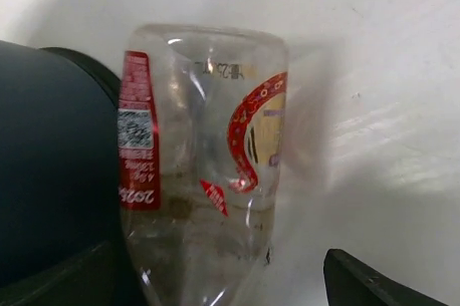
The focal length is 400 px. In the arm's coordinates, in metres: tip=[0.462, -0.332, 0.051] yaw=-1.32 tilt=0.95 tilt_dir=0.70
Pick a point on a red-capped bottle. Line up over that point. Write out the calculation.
Red-capped bottle: at (195, 197)
Going straight down, the gripper lands at: (219, 254)
Offset right in the image ≈ -0.004 m
Offset up in the image ≈ 0.022 m
Image right, in the arm's axes = (cos(yaw), sin(yaw)) = (cos(-1.32), sin(-1.32)) = (0.248, -0.969)
Image up, in the arm's axes = (-sin(yaw), cos(yaw)) = (0.969, 0.248)
Move = offset right × image right + offset up × image up = -0.004 × (0.248, -0.969) + 0.022 × (0.969, 0.248) = (0.020, 0.009) m
Goal = tip + move = (0.462, -0.332) + (0.020, 0.009) = (0.482, -0.323) m
Length of the move = √(0.020² + 0.009²) = 0.022 m
Lined up before moving (within 0.02 m)? 0.022 ≥ 0.02, so no
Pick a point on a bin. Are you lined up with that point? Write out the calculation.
Bin: at (5, 168)
Going straight down, the gripper lands at: (219, 254)
Offset right in the image ≈ -0.059 m
Offset up in the image ≈ 0.032 m
Image right, in the arm's axes = (cos(yaw), sin(yaw)) = (cos(-1.32), sin(-1.32)) = (0.248, -0.969)
Image up, in the arm's axes = (-sin(yaw), cos(yaw)) = (0.969, 0.248)
Move = offset right × image right + offset up × image up = -0.059 × (0.248, -0.969) + 0.032 × (0.969, 0.248) = (0.016, 0.065) m
Goal = tip + move = (0.462, -0.332) + (0.016, 0.065) = (0.478, -0.267) m
Length of the move = √(0.016² + 0.065²) = 0.067 m
Lined up (within 0.02 m)? 0.067 ≥ 0.02, so no
